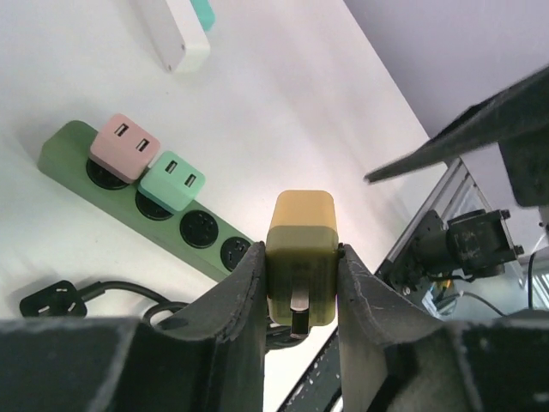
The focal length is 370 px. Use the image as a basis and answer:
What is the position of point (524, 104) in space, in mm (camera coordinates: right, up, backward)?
(94, 38, -130)

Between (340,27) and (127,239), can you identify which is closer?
(127,239)

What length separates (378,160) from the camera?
0.59 m

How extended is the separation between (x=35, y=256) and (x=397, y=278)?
0.42m

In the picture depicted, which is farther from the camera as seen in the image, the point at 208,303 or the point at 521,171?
the point at 521,171

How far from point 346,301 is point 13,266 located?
0.29 m

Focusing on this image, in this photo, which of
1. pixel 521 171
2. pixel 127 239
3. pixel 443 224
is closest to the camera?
pixel 521 171

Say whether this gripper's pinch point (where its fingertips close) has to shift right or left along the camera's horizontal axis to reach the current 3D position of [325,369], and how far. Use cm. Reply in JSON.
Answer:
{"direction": "right", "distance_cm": 4.5}

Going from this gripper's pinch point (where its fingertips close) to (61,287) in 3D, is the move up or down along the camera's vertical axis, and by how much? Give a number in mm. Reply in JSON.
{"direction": "down", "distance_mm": 42}

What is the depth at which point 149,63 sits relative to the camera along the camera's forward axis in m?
0.41

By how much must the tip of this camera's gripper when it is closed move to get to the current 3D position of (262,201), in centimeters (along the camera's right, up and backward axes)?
(-2.5, 2.4, -28.6)

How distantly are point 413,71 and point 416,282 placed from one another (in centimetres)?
43.5

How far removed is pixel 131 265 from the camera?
1.090ft

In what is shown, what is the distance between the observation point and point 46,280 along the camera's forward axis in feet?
0.97

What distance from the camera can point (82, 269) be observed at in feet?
1.02

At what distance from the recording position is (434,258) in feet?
1.68

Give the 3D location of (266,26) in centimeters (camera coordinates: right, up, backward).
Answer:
(-1.1, 26.1, -53.8)

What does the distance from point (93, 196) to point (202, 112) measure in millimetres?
160

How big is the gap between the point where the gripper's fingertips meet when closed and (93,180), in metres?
0.23

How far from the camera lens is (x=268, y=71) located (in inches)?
20.09

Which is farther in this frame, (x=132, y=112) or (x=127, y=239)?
(x=132, y=112)

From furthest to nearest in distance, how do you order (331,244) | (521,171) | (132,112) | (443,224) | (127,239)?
(443,224) > (132,112) > (127,239) > (521,171) > (331,244)

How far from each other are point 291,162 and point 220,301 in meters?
0.40

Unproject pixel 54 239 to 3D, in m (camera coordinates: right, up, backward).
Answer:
(-0.174, -0.026, -0.308)

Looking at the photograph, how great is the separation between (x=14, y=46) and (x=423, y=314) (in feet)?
1.31

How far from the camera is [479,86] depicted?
659 millimetres

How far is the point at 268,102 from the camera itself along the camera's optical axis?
492 mm
